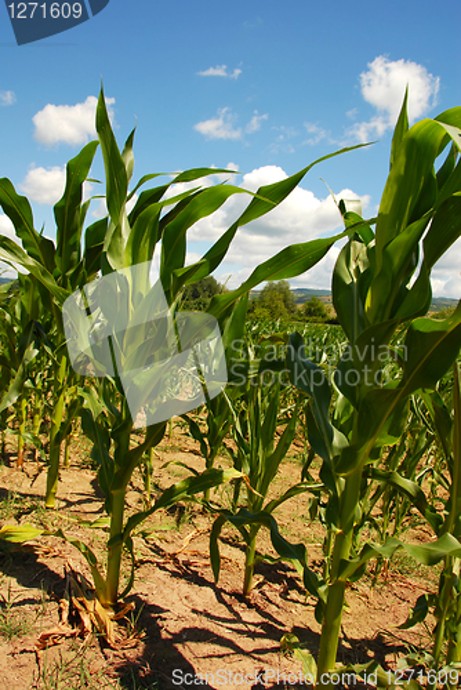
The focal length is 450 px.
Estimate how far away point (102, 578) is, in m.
1.809
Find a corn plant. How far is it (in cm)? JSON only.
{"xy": [257, 453], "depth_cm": 202.7}
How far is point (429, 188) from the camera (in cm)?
131.7
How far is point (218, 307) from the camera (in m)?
1.587
